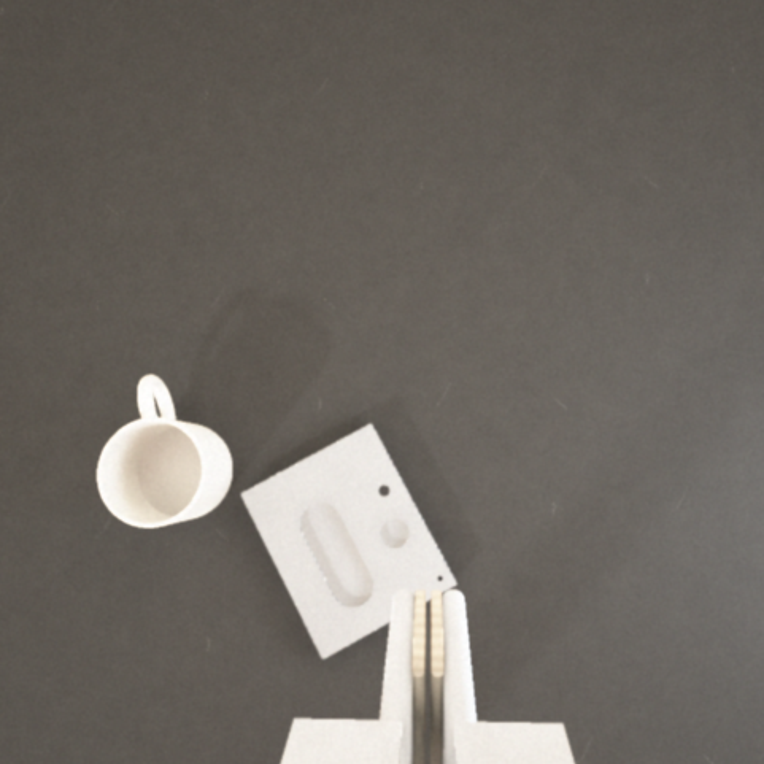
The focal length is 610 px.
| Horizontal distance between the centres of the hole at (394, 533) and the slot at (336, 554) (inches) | 2 |
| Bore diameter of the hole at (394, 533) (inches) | 1 |
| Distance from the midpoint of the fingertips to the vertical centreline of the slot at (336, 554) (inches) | 3 |
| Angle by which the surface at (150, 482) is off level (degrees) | 0 |
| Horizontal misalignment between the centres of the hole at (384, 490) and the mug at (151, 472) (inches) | 6 |
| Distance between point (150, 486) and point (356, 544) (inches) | 7 |
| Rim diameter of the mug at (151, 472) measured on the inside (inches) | 3 |
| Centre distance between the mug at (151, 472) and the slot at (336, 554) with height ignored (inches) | 5 |
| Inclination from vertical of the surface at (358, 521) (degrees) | 90 |
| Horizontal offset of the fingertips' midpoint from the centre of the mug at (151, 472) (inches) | 8 |
